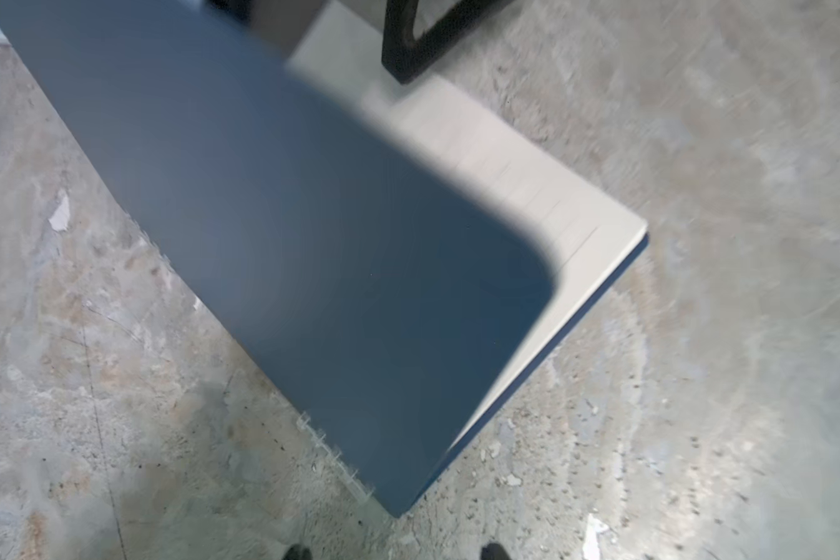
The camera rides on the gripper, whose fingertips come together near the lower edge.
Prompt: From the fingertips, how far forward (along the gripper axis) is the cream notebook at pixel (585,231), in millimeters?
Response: The cream notebook at pixel (585,231): 110 mm.

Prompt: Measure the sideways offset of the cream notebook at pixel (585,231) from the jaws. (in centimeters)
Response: Just about 8.0 cm to the right.

